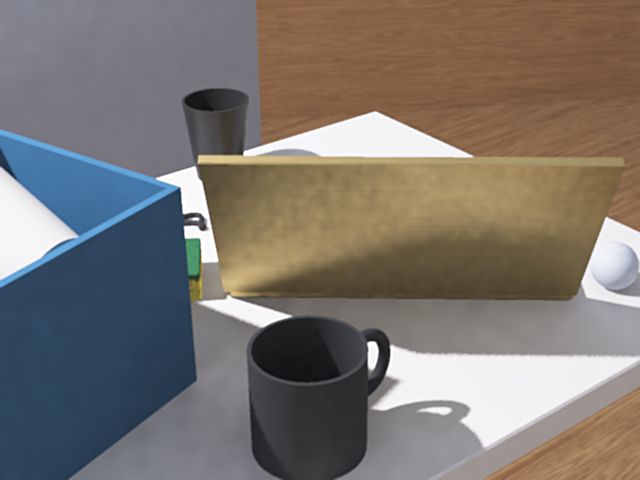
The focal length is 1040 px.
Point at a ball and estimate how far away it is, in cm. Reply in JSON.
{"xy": [614, 265], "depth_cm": 91.3}
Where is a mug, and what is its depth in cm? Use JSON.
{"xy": [315, 412], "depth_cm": 69.0}
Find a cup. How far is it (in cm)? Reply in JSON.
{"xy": [216, 124], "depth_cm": 109.1}
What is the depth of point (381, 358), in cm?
77.3
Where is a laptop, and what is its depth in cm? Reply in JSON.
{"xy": [406, 225], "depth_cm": 82.9}
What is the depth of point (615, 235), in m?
1.026
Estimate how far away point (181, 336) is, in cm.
79.1
